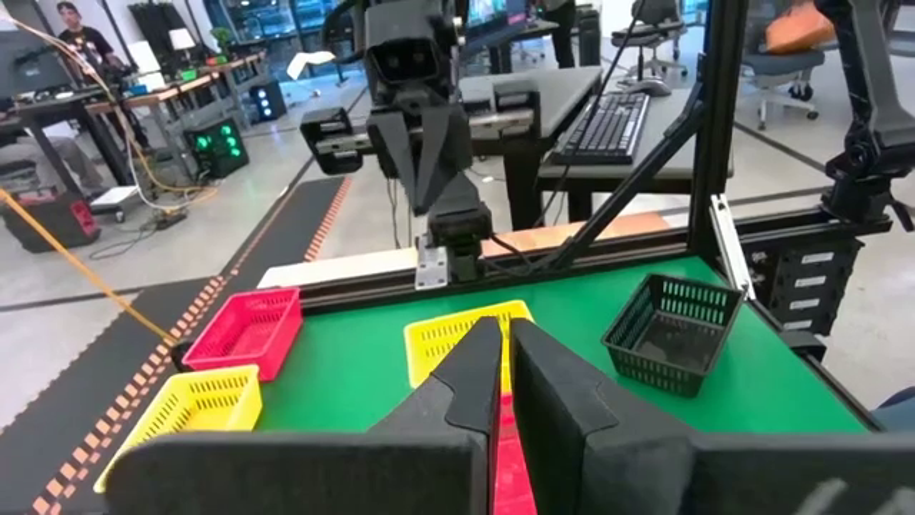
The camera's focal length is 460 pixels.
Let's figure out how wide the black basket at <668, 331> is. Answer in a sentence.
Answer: The black basket at <668, 331> is roughly 12 centimetres across.
